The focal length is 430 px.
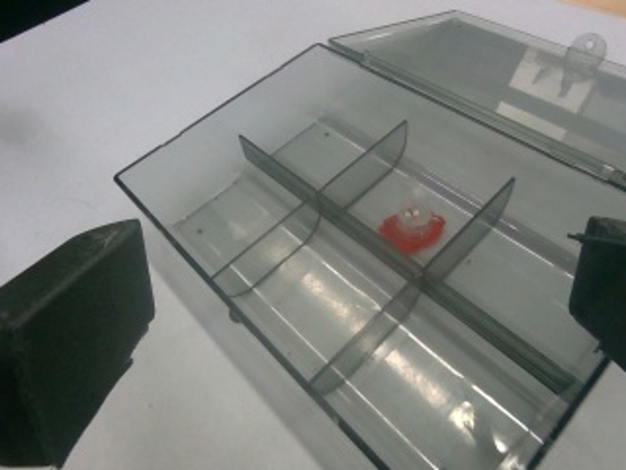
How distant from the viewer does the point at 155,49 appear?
33.0cm

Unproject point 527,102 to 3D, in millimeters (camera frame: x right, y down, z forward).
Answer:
(121, -75, 234)

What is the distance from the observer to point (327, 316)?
7.05 inches

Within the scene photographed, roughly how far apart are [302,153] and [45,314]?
0.192 meters

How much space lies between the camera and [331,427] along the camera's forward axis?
0.155 metres

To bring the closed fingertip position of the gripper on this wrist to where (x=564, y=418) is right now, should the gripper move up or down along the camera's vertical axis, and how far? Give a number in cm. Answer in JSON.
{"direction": "down", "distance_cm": 4.0}

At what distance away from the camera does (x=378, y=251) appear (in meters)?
0.178

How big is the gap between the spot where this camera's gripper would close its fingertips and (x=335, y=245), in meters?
0.085

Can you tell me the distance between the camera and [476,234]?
0.176 meters

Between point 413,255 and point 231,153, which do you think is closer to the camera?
point 413,255

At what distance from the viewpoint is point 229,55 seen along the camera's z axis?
1.013 feet

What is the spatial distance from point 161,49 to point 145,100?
0.061m

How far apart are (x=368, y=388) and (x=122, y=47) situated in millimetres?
323

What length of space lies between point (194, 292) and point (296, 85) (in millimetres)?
118

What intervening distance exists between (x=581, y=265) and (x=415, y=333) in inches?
3.73

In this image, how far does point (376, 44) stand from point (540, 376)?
0.231m

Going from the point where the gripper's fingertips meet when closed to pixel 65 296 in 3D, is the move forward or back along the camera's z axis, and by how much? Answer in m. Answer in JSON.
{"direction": "back", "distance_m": 0.053}

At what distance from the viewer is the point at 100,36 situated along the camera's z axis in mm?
357

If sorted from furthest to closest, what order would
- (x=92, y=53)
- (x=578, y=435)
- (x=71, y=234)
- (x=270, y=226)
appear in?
(x=92, y=53) > (x=71, y=234) > (x=270, y=226) > (x=578, y=435)

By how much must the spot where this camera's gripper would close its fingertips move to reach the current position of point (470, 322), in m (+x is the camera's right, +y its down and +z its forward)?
(0.045, 0.026, 0.044)

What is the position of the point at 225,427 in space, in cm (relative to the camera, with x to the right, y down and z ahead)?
(-3.3, 7.3, 16.1)

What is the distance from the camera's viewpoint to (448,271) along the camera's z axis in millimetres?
177

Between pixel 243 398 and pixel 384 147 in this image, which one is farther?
pixel 384 147

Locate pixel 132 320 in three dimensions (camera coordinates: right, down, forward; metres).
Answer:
(-0.031, 0.015, 0.075)

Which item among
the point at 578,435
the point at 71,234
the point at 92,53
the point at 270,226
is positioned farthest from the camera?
the point at 92,53

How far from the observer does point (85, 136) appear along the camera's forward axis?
0.922ft

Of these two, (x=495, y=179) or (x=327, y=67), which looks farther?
(x=327, y=67)
